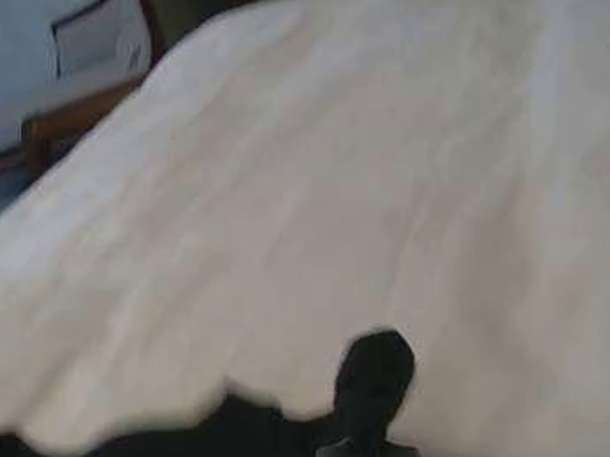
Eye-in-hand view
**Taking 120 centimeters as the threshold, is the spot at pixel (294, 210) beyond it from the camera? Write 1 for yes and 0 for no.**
0

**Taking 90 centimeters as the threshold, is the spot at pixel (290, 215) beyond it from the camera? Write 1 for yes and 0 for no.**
0

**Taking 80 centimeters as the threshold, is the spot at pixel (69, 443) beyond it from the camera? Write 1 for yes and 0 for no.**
0

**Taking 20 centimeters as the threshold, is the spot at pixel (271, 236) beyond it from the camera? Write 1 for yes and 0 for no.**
1

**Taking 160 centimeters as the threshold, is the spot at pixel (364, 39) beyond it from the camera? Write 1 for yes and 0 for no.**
0

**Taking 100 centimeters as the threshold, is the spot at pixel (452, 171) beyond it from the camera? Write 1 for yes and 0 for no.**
0

